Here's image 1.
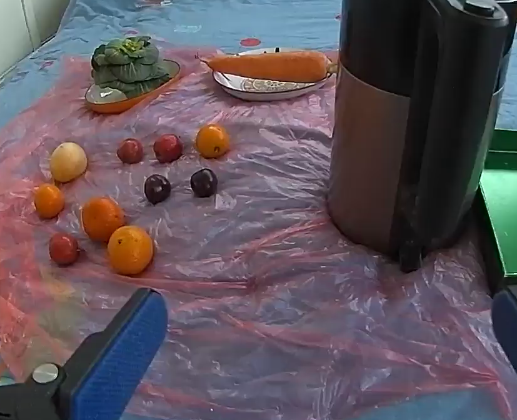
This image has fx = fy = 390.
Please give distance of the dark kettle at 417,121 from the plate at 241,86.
37.4 cm
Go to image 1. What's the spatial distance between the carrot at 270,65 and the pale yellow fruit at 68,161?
31.9 cm
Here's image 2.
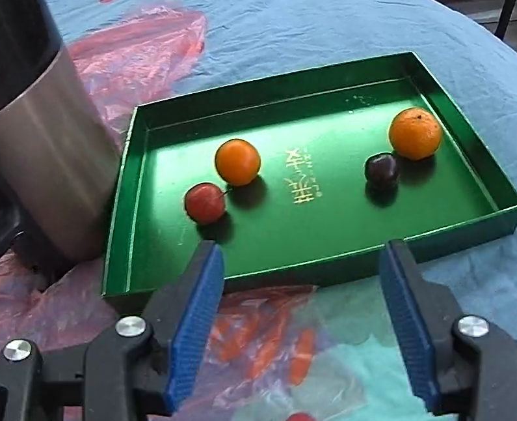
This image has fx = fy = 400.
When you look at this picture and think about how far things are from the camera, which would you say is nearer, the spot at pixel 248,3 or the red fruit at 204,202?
the red fruit at 204,202
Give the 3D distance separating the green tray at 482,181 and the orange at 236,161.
20.2 cm
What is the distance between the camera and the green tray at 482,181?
28.9 cm
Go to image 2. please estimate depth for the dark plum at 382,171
29.5 cm
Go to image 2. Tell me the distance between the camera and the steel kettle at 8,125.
21.8 cm
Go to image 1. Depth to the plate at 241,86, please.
55.6 cm
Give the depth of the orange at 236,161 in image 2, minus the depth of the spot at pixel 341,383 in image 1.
8.0 cm
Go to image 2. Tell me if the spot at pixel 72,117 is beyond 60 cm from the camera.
no
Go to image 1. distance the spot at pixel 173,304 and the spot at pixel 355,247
16.4 cm
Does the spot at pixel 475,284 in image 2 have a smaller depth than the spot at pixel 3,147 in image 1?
yes
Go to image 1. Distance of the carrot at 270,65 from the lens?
54.6 cm
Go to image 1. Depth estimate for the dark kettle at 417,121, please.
22.8 cm
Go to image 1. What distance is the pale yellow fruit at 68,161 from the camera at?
44.8 cm
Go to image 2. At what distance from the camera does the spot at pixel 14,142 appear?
22.8 cm
